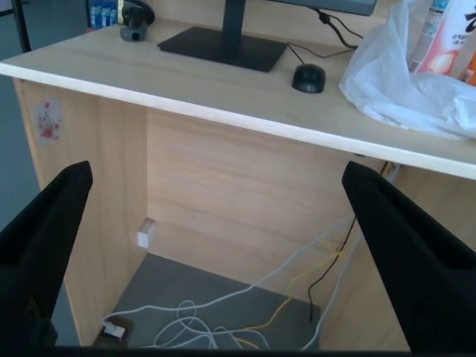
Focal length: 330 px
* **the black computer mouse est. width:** 5.1cm.
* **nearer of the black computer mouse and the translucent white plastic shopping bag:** The translucent white plastic shopping bag.
